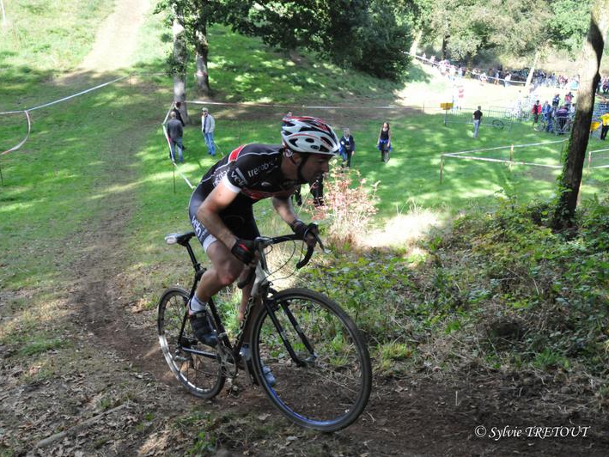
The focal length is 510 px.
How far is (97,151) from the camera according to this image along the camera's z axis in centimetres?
2141

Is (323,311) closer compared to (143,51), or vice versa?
(323,311)

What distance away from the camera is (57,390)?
515 centimetres

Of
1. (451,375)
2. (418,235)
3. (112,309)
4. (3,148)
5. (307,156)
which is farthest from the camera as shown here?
(3,148)

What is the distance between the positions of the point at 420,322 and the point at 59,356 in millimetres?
4280

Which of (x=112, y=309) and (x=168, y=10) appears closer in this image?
(x=112, y=309)

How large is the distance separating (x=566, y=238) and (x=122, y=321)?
726 cm

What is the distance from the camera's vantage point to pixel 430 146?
986 inches

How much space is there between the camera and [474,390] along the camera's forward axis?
4.58 m

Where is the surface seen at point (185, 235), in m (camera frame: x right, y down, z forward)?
(-1.11, 0.07, 4.73)

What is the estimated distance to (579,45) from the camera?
2131 inches

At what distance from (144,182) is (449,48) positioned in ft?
182

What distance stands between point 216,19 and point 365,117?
1122 centimetres

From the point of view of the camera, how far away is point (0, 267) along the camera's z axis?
33.5 ft

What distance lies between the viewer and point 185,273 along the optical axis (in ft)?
29.4

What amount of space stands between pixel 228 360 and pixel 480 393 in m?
2.28

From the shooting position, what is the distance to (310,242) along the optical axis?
389 centimetres

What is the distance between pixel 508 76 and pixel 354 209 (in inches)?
2064

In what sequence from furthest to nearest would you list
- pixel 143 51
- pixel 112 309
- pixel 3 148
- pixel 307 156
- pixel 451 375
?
1. pixel 143 51
2. pixel 3 148
3. pixel 112 309
4. pixel 451 375
5. pixel 307 156

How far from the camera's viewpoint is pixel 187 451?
396 centimetres

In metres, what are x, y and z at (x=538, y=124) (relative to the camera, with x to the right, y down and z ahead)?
(14.85, -6.58, 32.04)

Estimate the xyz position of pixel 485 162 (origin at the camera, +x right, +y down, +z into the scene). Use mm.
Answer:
(7506, -2722, 20892)
